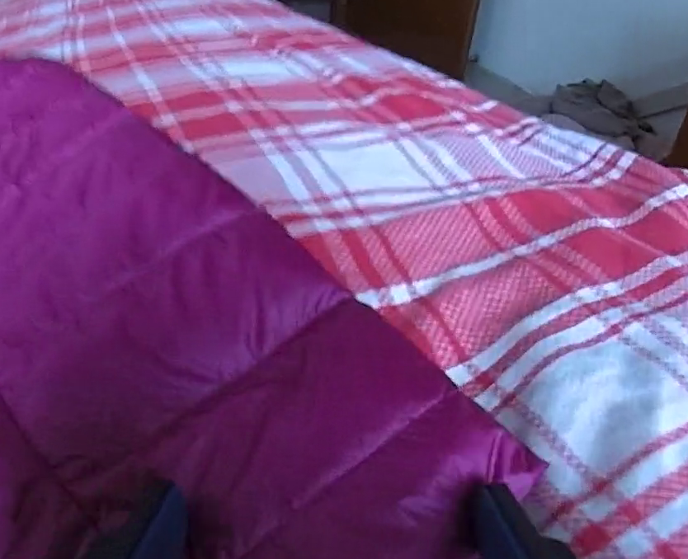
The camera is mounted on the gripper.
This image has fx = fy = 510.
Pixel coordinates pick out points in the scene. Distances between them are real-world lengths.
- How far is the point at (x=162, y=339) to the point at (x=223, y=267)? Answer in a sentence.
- In the real scene, the point at (x=162, y=339) and the point at (x=223, y=267) are separated by 26 millimetres, point to point.
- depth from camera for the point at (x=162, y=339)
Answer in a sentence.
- From the viewpoint of this photo, the point at (x=162, y=339) is 122 millimetres away.
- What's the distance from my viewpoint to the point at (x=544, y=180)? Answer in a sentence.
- The estimated depth of the point at (x=544, y=180) from the camera is 223 millimetres.
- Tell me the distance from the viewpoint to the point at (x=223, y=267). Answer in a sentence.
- The range from the camera to the point at (x=223, y=267) is 136 millimetres.
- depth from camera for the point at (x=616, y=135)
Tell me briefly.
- The camera depth at the point at (x=616, y=135) is 1086 millimetres.
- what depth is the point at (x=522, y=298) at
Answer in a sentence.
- From where the picture was taken, the point at (x=522, y=298) is about 163 millimetres away.
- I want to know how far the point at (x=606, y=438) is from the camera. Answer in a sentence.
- Along the camera's viewing axis, the point at (x=606, y=438) is 127 millimetres out.
